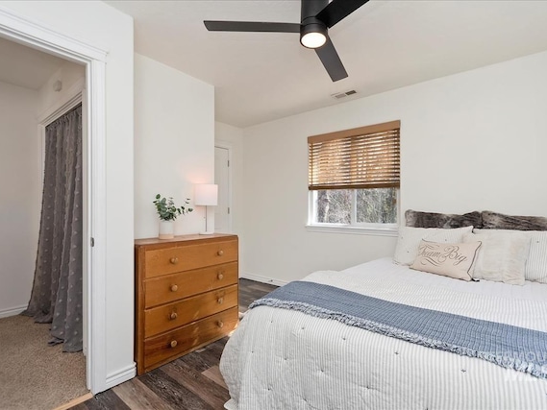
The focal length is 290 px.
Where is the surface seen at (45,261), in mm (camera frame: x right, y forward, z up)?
(-2278, 3040, -570)

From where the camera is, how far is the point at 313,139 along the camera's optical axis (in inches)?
155

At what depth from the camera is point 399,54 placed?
2.45 meters

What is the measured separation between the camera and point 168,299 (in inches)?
88.3

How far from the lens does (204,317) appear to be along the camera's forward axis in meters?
2.51

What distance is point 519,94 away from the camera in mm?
2503

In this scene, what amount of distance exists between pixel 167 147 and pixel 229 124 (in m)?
2.00

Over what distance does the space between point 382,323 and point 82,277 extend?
2.34 m

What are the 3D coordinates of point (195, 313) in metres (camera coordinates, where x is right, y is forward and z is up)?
(-0.63, 2.43, -0.89)

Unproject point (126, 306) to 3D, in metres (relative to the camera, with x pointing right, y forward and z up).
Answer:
(-1.00, 2.04, -0.69)

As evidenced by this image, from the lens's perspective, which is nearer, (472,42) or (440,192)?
(472,42)

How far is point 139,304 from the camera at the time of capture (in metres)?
2.10

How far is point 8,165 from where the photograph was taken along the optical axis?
3255 millimetres

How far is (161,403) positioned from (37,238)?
271 cm

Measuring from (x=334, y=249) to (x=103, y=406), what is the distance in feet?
8.97

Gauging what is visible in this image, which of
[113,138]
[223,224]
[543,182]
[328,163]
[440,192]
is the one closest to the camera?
[113,138]

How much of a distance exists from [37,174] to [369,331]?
390 cm

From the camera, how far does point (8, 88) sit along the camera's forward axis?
10.6 ft

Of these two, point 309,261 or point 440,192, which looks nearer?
point 440,192

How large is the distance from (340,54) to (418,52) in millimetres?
644

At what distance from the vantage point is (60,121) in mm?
2965

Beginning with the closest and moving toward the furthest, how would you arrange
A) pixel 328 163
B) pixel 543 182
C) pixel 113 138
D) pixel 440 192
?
pixel 113 138
pixel 543 182
pixel 440 192
pixel 328 163

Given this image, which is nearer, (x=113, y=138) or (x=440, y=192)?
(x=113, y=138)
